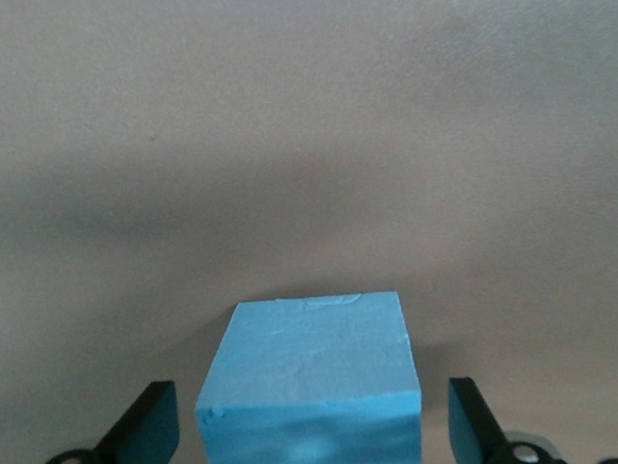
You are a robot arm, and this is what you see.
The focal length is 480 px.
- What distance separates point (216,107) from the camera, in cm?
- About 16.0 cm
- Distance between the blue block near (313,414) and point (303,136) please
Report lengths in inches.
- About 3.4 in
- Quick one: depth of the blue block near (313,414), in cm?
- About 12.3 cm
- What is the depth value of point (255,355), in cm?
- About 14.4 cm
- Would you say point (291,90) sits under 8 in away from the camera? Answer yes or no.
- Yes
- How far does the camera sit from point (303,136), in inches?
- About 6.3 in
